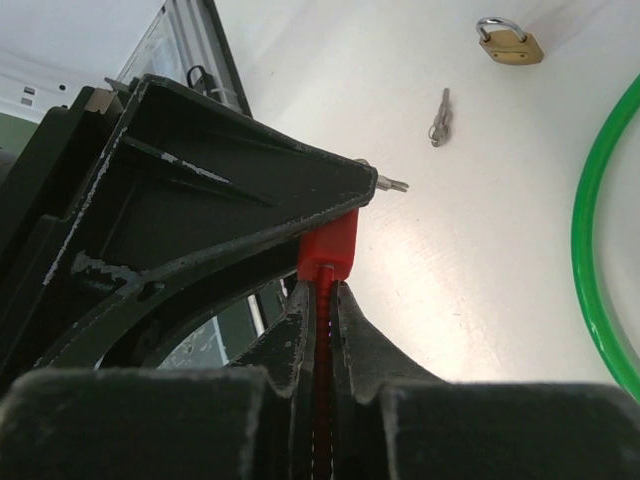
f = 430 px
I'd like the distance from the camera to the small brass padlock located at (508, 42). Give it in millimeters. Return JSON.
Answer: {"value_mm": 294}
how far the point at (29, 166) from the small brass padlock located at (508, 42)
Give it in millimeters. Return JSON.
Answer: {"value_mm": 297}
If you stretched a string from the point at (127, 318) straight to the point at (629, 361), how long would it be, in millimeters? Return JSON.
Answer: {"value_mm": 282}
